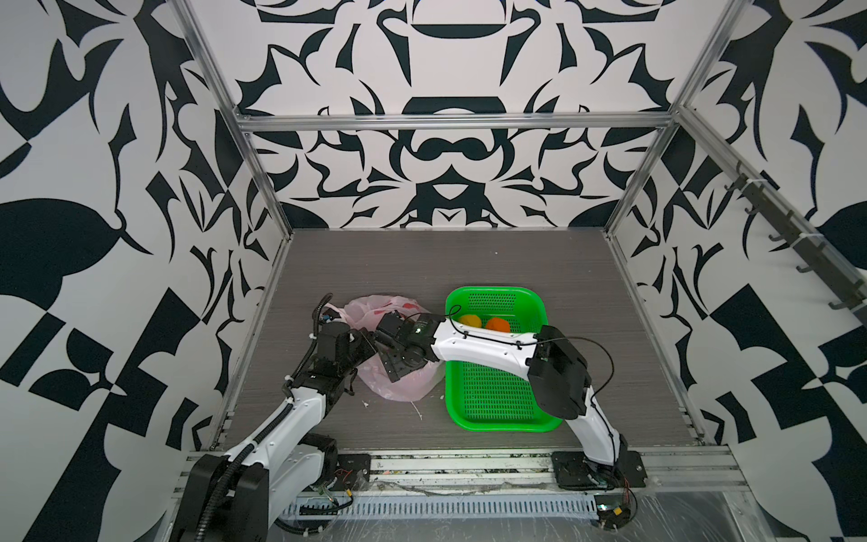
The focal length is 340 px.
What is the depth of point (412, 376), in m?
0.787
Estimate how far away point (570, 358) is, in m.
0.538
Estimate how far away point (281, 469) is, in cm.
55.1
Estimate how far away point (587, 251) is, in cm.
121.8
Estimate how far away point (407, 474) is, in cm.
76.5
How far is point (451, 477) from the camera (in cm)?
75.7
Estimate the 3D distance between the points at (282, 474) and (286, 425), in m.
0.095
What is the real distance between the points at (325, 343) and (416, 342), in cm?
18.4
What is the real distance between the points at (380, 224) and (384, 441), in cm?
74.0
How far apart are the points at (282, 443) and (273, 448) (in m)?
0.023
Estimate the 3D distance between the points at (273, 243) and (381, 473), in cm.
86.8
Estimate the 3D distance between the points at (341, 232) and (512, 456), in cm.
90.8
